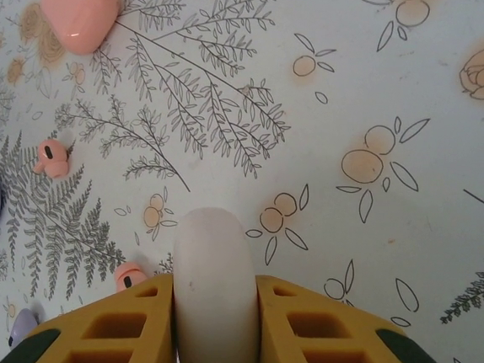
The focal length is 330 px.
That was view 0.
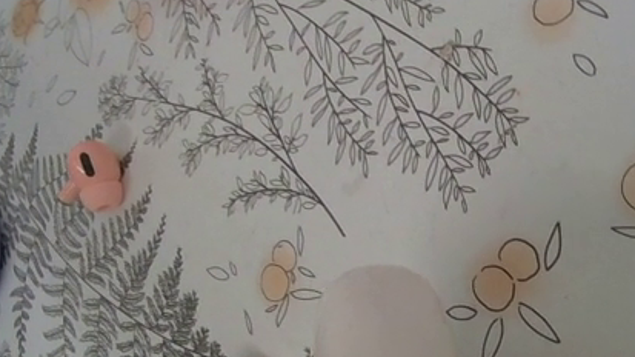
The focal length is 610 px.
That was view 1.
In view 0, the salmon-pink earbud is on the left.
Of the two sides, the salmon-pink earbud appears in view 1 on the left.
